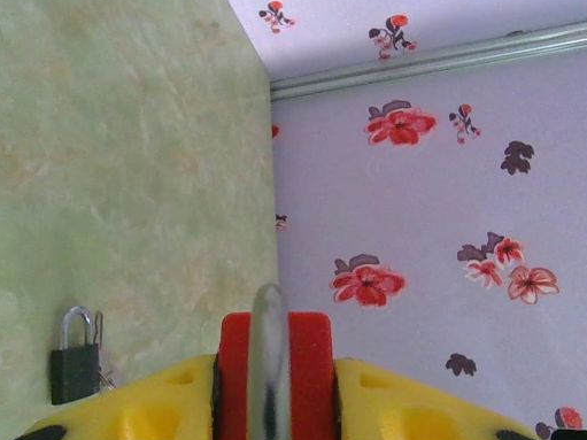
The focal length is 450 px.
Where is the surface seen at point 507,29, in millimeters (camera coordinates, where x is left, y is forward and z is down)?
(-341, 726, -305)

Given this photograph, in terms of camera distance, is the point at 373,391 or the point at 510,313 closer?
the point at 373,391

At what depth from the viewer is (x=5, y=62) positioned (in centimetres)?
22.9

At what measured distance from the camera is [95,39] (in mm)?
310

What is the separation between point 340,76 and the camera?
0.801 m

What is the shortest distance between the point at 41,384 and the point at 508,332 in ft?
2.105

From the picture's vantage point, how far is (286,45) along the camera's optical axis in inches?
28.51

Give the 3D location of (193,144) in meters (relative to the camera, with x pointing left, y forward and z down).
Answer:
(0.102, 0.454, -0.077)

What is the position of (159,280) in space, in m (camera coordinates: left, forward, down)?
(0.109, 0.361, 0.049)

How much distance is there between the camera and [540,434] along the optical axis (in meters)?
0.651

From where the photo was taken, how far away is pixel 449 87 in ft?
2.538

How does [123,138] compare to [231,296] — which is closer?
[123,138]

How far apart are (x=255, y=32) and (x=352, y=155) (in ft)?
0.850

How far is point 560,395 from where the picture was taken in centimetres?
65.1

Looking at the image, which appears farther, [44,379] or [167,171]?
[167,171]

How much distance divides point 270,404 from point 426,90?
796mm

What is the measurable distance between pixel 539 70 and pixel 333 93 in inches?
13.26

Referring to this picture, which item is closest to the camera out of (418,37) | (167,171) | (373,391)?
(373,391)

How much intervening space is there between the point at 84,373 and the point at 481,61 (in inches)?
29.74

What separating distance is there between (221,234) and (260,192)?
0.603 ft

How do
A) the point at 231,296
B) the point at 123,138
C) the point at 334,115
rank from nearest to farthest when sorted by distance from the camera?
the point at 123,138, the point at 231,296, the point at 334,115

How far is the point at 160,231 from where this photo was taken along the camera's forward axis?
37.1 centimetres

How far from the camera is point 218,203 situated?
0.504 metres
